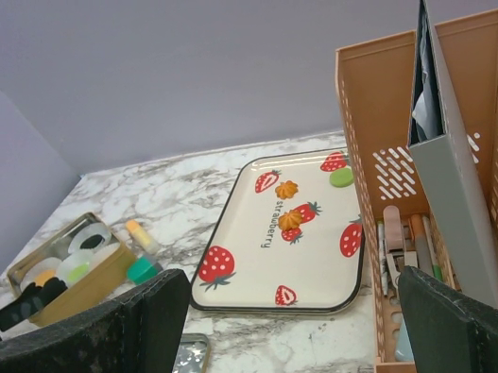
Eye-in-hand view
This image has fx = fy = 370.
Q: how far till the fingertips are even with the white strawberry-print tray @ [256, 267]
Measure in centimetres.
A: 24.5 cm
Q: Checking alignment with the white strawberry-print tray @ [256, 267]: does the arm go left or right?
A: Left
